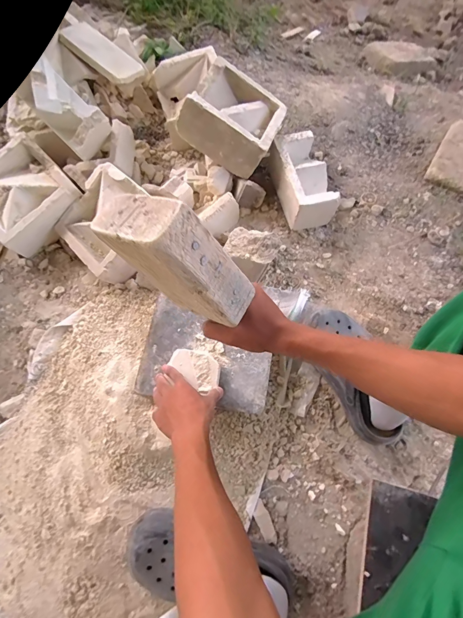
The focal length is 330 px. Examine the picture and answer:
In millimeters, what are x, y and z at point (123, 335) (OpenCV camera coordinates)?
(-218, 54, 656)

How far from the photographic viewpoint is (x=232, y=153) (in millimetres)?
724

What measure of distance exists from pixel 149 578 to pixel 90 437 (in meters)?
0.234

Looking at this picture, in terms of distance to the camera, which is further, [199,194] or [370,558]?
[199,194]

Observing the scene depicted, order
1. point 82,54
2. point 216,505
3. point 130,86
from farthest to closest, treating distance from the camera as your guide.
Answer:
1. point 130,86
2. point 82,54
3. point 216,505

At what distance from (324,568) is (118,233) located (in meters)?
0.630

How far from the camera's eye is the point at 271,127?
0.724 meters

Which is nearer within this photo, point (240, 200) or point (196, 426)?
point (196, 426)

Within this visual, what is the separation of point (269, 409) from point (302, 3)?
167.3 cm

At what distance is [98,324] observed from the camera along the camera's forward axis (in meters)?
0.667

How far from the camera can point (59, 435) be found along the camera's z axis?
0.596 meters

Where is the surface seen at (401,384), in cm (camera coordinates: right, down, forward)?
(17.4, 7.7, 33.2)

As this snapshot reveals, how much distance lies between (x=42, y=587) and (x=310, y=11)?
6.526ft

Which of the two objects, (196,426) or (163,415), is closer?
(196,426)

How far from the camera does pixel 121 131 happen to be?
775 mm

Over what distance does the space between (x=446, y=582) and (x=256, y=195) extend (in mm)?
704

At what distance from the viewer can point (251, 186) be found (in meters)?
0.738

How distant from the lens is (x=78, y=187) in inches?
30.33

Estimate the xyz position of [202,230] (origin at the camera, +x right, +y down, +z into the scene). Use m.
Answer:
(-0.024, -0.065, 0.271)

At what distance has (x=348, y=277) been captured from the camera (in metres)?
0.738

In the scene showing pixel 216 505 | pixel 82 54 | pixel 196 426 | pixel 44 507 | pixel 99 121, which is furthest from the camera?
pixel 82 54

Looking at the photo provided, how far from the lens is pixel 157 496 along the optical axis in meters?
0.560

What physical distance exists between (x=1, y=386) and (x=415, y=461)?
32.81 inches
